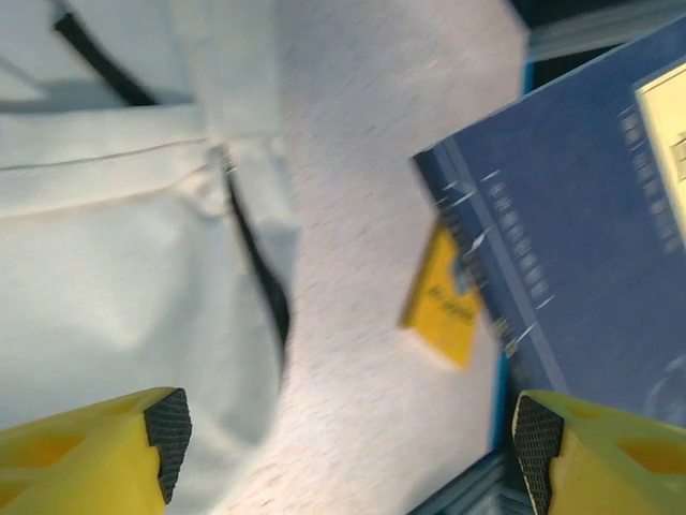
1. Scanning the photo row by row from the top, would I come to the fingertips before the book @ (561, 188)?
No.
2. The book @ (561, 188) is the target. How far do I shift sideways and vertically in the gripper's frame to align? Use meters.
To center the book @ (561, 188) on the tool axis, the gripper moves 0.074 m right and 0.028 m up.
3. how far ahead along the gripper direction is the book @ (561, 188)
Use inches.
3.0 in forward.
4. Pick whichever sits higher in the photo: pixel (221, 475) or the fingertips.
In the photo, the fingertips appear higher than pixel (221, 475).
